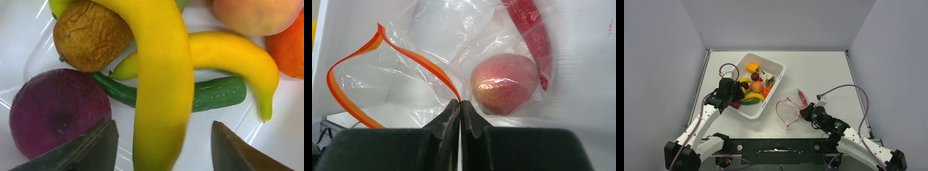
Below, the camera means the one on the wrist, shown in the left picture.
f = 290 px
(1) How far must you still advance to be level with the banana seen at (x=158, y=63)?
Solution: Roughly 2.7 cm.
